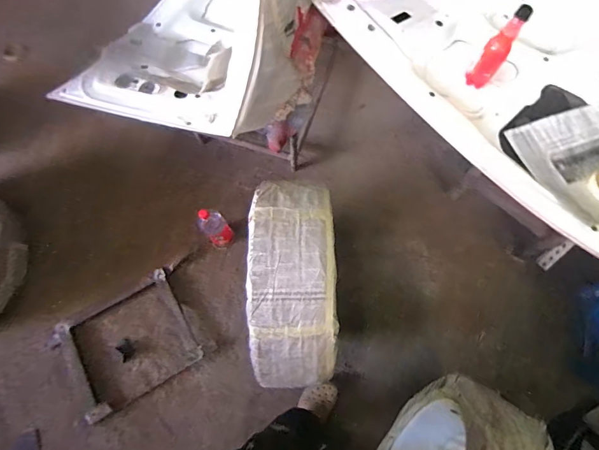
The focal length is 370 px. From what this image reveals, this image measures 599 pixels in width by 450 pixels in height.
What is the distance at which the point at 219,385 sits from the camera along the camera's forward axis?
1.40 m

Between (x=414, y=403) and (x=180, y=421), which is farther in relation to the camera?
(x=180, y=421)

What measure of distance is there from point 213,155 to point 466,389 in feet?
4.54

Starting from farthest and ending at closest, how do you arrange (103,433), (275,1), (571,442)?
(103,433) > (571,442) > (275,1)

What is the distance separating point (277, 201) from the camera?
37.11 inches

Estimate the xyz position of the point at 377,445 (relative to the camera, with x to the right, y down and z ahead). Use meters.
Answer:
(0.274, 0.769, 1.279)

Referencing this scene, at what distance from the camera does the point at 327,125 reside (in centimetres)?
178.5

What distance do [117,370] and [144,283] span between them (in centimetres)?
32.2

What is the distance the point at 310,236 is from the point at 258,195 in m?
0.19

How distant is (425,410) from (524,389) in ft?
1.23

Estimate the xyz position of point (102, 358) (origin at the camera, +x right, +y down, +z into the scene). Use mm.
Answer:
(-730, 499, 1444)

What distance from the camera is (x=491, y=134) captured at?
82.1cm

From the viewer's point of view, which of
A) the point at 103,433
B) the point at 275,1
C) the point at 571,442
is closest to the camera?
the point at 275,1

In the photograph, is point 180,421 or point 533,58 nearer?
point 533,58

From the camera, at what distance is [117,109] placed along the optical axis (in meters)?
1.04

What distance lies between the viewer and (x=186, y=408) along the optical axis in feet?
4.56

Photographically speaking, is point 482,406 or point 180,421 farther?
point 180,421

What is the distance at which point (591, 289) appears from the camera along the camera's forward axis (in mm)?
1233

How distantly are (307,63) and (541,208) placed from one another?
81.5 centimetres

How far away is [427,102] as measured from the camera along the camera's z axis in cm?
83.8

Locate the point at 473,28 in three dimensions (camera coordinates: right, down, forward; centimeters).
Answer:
(44.3, -49.7, 90.8)

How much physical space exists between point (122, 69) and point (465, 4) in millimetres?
946

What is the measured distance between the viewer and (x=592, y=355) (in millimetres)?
1188
